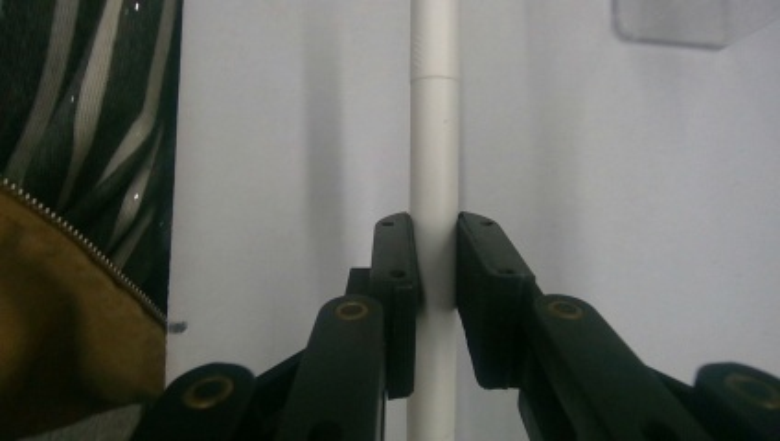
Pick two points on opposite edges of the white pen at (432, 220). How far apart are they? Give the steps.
True span ≈ 1.0 cm
Endpoints: (412, 220), (455, 220)
Span in pixels = 455 - 412 = 43 px
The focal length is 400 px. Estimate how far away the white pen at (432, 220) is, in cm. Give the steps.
Distance = focal length · true span / span in pixels = 400 · 1.0 / 43 = 9.3 cm
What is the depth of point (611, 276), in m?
0.17
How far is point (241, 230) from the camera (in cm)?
15.1
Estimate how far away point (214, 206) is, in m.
0.15
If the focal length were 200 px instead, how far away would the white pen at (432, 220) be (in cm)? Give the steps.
Distance = focal length · true span / span in pixels = 200 · 1.0 / 43 = 4.7 cm
